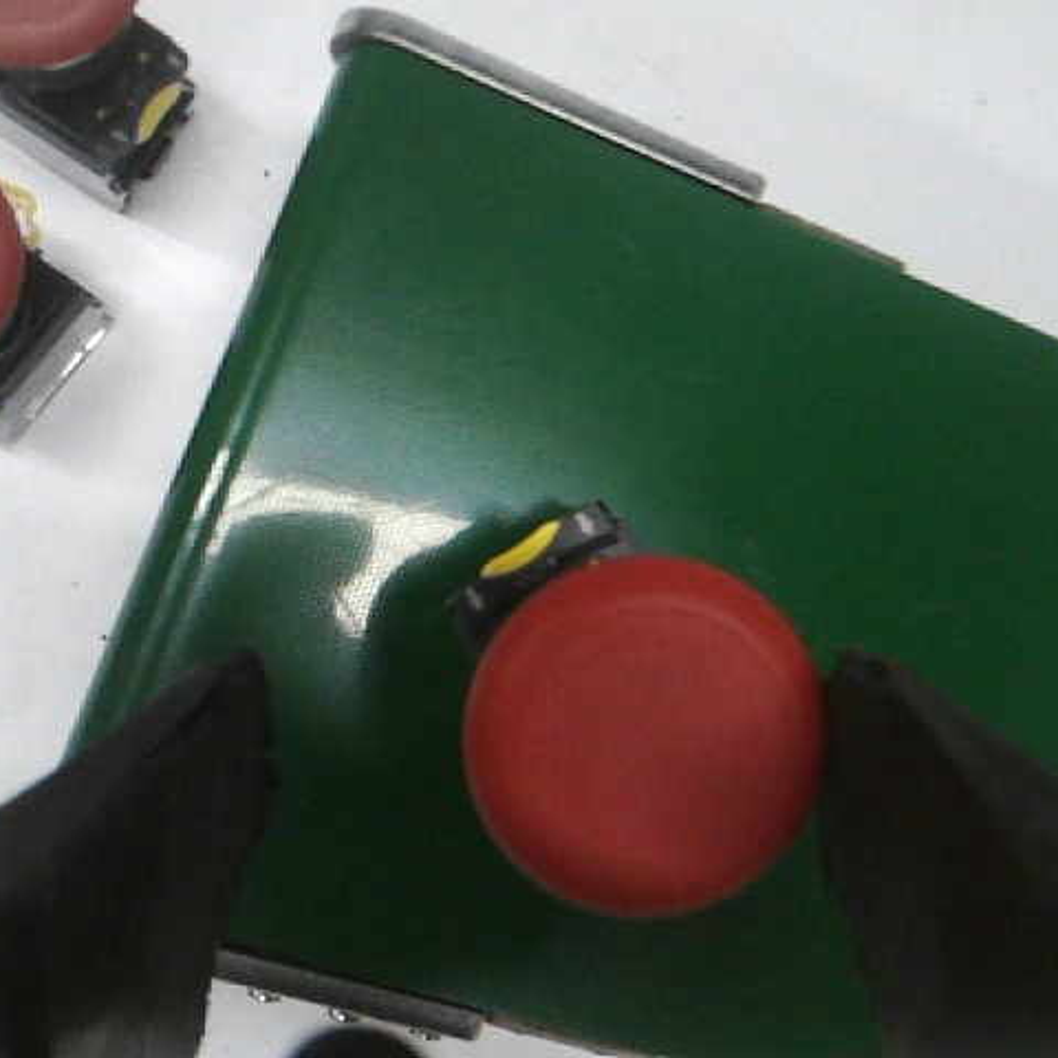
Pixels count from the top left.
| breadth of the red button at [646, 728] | 3.9 centimetres |
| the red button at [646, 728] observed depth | 11.4 centimetres |
